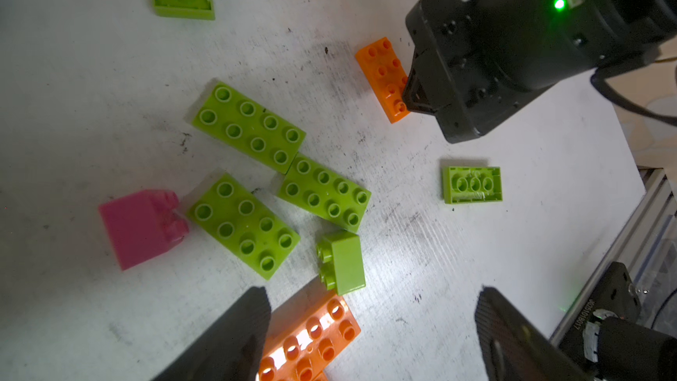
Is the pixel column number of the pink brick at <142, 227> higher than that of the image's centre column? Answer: No
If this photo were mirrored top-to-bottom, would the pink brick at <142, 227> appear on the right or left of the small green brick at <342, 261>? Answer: Left
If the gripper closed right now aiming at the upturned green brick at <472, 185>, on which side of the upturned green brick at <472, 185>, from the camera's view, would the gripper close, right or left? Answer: Left
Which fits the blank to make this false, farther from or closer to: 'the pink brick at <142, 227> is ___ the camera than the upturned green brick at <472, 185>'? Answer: Farther from
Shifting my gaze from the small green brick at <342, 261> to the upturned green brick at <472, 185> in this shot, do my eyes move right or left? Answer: Right
